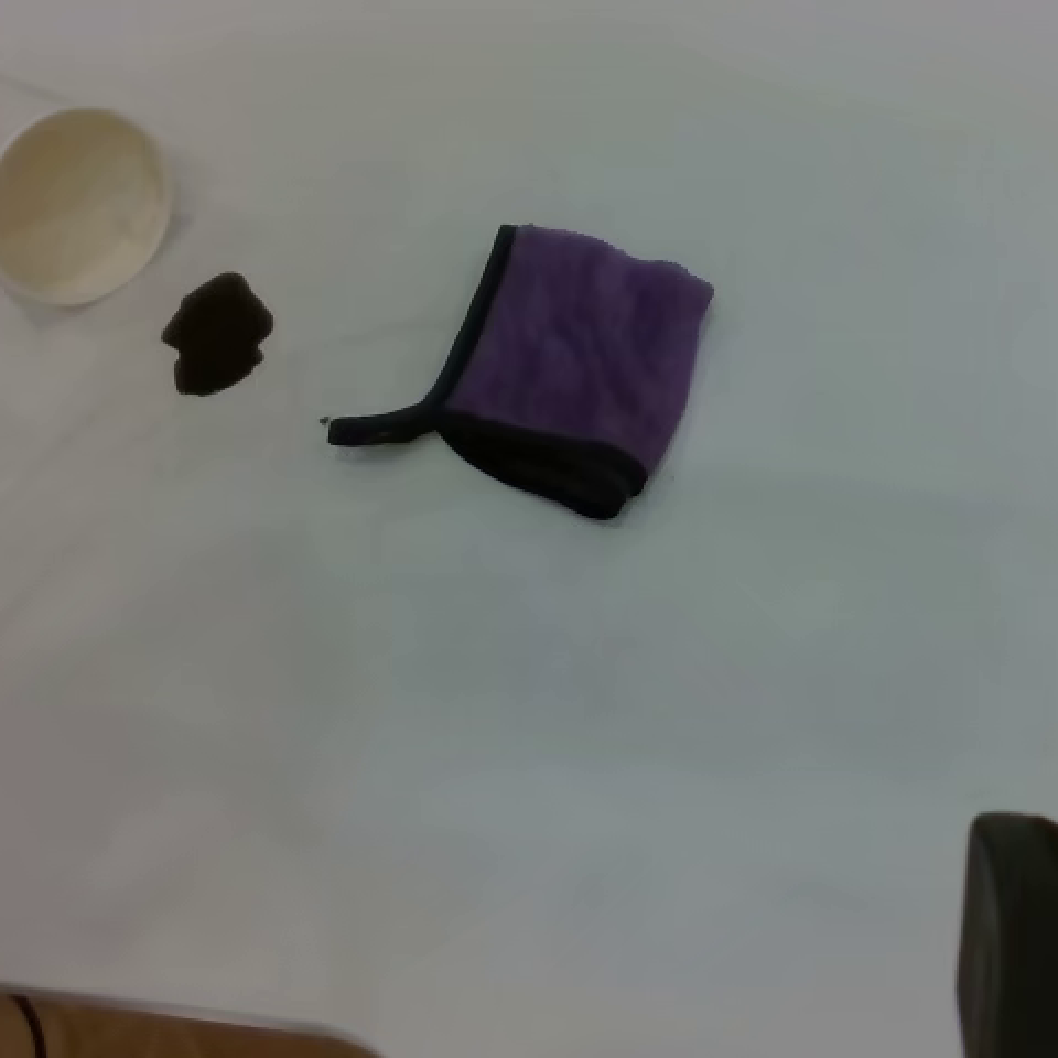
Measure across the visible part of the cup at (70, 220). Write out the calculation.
True span: about 8.9 cm
Edge pixels: (70, 106), (70, 305)
Span in the image = 305 - 106 = 199 px
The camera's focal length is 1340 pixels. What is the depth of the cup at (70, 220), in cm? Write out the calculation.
Depth = focal length * true span / span in the image = 1340 * 8.9 / 199 = 59.9 cm
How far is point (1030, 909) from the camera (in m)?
0.104
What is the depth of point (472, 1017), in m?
0.465
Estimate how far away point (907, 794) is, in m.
0.502
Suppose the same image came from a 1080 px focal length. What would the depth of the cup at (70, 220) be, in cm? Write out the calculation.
Depth = focal length * true span / span in the image = 1080 * 8.9 / 199 = 48.3 cm
